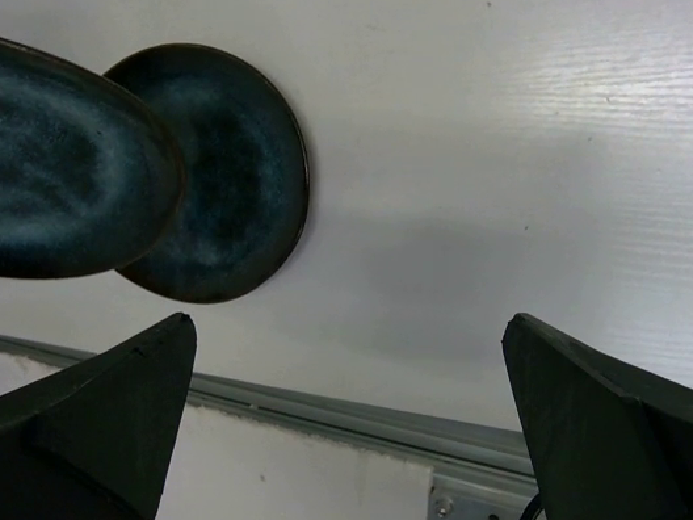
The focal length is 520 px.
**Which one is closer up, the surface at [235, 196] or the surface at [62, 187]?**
The surface at [62, 187].

